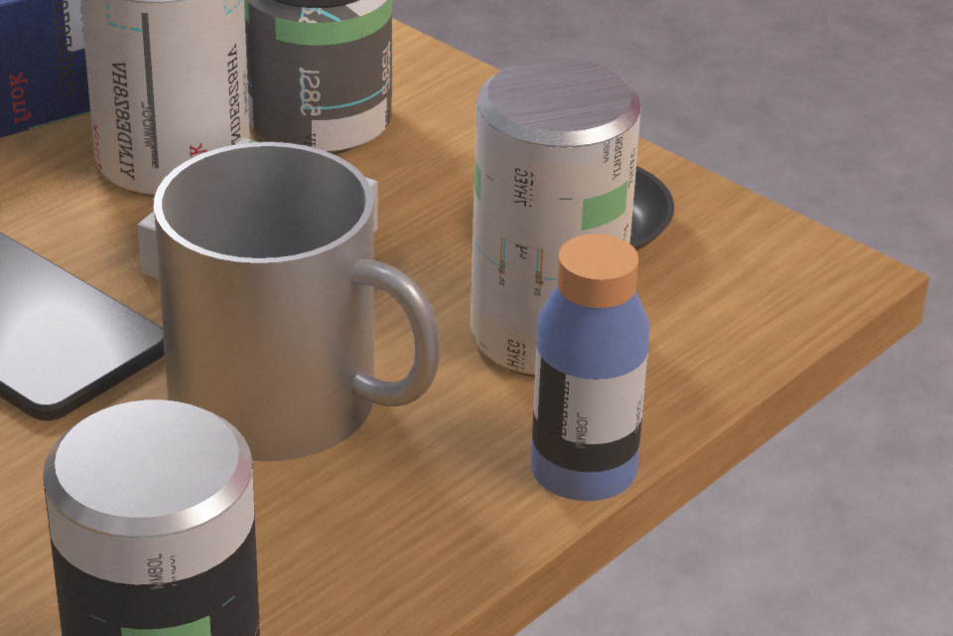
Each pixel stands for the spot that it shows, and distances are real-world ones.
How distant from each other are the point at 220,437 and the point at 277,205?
0.222m

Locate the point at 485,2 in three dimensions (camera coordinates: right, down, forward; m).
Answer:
(0.012, -0.395, 2.789)

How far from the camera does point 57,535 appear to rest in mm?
701

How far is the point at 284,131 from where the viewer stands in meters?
1.069

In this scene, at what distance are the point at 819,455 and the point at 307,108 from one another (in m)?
1.132

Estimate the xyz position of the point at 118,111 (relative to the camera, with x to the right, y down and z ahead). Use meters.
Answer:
(-0.164, -0.094, 1.020)

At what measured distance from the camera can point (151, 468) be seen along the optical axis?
702 mm

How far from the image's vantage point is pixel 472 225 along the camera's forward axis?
103.5 centimetres

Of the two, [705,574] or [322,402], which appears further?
[705,574]

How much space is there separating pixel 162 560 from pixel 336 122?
0.411 m

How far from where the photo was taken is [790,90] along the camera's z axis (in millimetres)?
2632

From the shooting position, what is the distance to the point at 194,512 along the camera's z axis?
0.688 meters

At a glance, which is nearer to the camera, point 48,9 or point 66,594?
point 66,594

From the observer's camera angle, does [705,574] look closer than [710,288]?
No

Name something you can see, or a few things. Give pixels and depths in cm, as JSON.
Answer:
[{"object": "mug", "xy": [284, 312], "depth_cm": 85.2}]

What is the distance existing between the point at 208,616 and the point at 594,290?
8.00 inches

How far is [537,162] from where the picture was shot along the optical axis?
2.874 ft

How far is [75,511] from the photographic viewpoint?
0.688m
